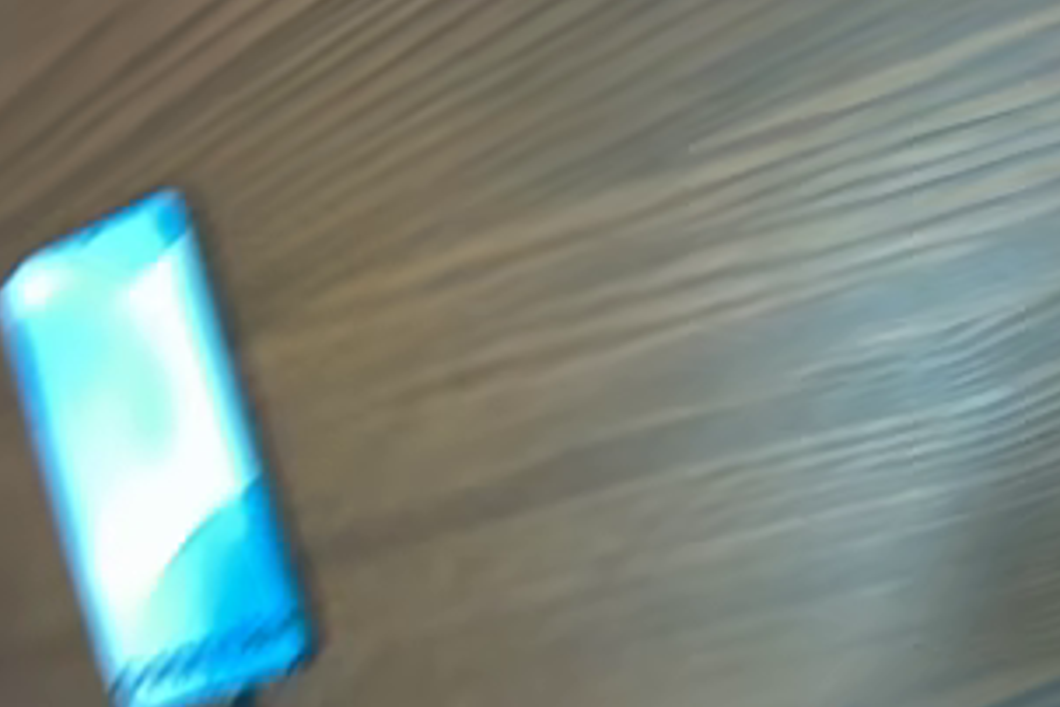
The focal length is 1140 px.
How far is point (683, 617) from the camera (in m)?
0.321
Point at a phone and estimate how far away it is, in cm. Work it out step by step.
Position in the image: (110, 323)
Endpoints: (81, 233), (222, 699)
Apparent span = sqrt((222 - 81)^2 + (699 - 233)^2) = 487 px
Actual span: about 15.8 cm
Depth = focal length * actual span / apparent span = 1140 * 15.8 / 487 = 37.0 cm
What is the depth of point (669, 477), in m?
0.323
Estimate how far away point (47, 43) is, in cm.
38.6
